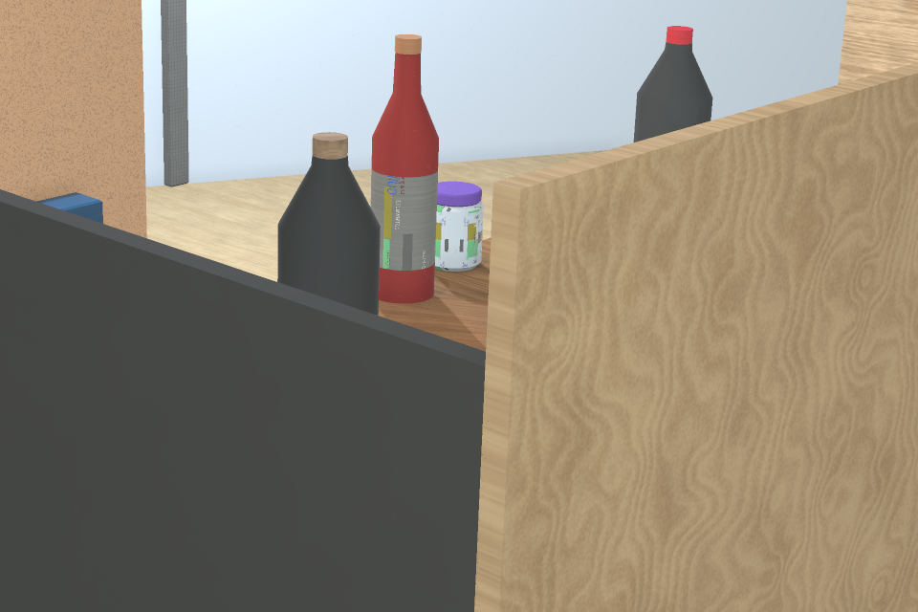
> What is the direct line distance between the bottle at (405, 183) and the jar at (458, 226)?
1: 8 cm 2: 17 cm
2: 17 cm
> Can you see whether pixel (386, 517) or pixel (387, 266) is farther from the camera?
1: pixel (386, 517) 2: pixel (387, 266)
2: pixel (387, 266)
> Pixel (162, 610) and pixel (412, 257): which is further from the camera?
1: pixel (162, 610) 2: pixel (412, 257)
2: pixel (412, 257)
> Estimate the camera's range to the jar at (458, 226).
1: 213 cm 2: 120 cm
1: 213 cm
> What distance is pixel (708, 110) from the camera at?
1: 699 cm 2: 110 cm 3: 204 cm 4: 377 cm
3: 204 cm
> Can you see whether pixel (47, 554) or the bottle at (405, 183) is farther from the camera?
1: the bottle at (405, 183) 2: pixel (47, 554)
1: the bottle at (405, 183)
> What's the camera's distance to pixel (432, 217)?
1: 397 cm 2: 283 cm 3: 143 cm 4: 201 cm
4: 201 cm
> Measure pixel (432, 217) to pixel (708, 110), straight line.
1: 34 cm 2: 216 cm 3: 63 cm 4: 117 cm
1: 34 cm
